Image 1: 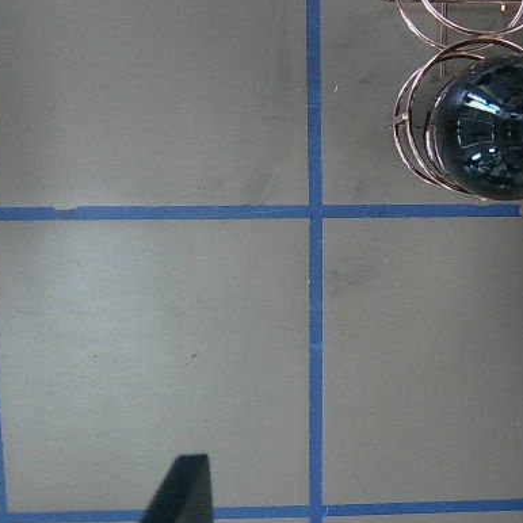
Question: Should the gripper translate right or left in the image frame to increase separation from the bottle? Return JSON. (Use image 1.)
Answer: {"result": "left"}

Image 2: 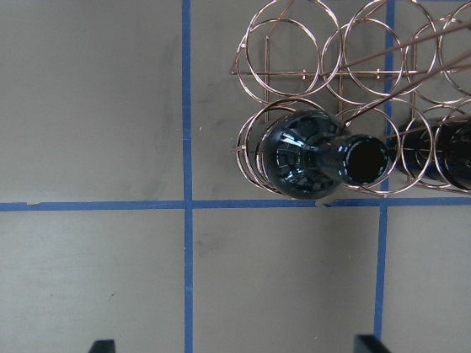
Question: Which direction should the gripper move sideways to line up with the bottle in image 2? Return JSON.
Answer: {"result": "right"}

